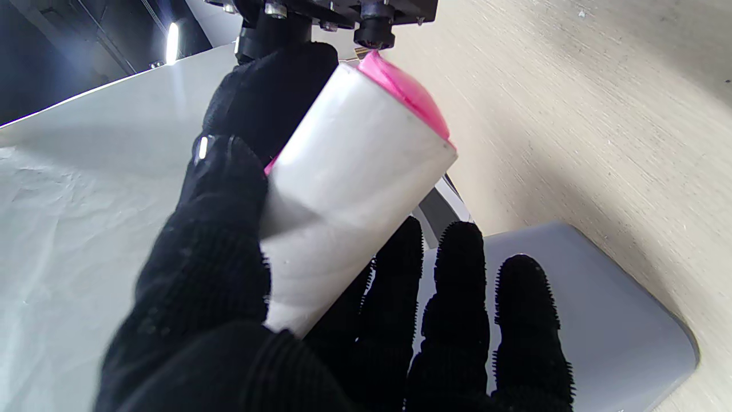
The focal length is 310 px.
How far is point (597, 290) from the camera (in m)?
0.238
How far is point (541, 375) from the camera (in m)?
0.097
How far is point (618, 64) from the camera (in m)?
0.198
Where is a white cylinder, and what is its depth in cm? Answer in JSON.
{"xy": [364, 159], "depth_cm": 8.8}
